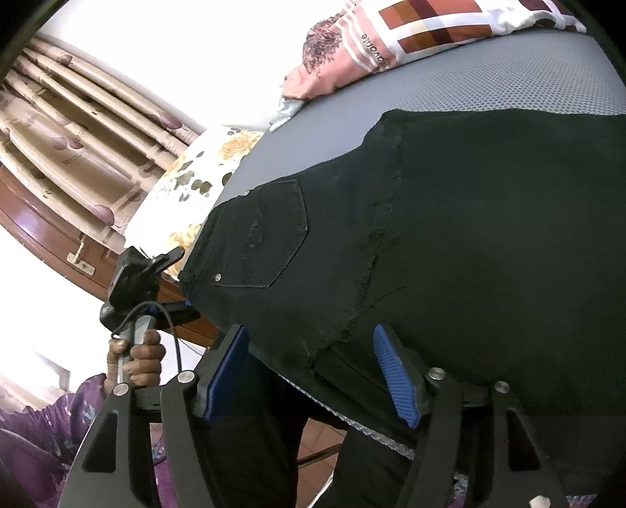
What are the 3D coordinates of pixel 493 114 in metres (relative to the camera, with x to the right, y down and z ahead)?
(0.121, -0.101, 0.102)

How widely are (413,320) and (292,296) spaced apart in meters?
0.094

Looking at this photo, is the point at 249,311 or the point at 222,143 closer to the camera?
the point at 249,311

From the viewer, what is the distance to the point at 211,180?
70.3 cm

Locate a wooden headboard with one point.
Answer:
[47,234]

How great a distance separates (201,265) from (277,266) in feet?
0.494

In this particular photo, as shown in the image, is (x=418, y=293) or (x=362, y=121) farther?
(x=362, y=121)

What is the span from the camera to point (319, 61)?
376 mm

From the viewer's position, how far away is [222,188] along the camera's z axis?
68.9 cm

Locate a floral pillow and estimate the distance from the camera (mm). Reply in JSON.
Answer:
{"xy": [195, 183], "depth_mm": 708}

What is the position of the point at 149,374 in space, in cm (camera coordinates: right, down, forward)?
(-21.0, 14.2, 23.4)

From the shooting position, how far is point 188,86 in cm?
70.5

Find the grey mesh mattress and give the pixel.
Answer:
(508, 81)

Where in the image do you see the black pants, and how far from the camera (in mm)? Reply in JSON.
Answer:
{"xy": [449, 242], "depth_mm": 107}

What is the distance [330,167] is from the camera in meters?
0.199

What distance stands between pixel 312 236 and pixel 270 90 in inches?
29.92

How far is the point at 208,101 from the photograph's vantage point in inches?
30.71

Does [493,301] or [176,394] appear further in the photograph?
[493,301]

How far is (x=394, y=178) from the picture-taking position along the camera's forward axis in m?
0.146

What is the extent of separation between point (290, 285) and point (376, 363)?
0.308 ft

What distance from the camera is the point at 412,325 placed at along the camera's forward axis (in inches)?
4.26
